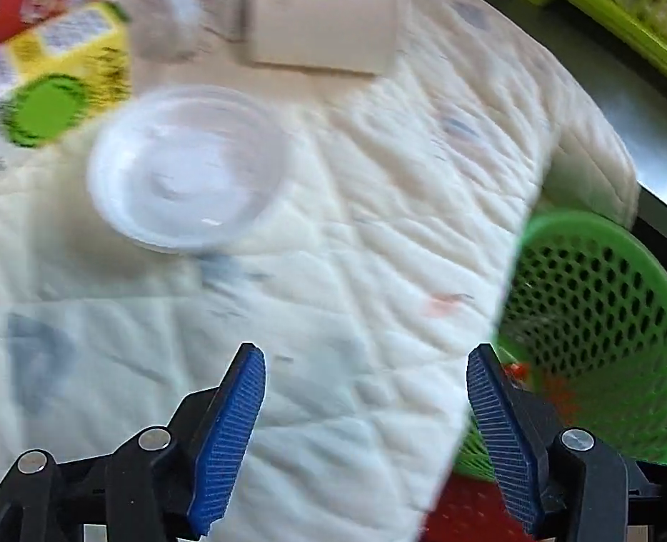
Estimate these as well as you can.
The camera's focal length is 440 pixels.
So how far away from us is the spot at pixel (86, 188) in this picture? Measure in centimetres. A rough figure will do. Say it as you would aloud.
nineteen centimetres

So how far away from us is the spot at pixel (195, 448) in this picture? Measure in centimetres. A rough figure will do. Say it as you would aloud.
eight centimetres

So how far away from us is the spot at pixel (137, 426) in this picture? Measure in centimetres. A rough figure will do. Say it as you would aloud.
sixteen centimetres

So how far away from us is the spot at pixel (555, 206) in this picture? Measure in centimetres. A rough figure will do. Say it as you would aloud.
thirty-seven centimetres

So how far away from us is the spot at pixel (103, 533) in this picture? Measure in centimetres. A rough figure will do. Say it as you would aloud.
thirteen centimetres

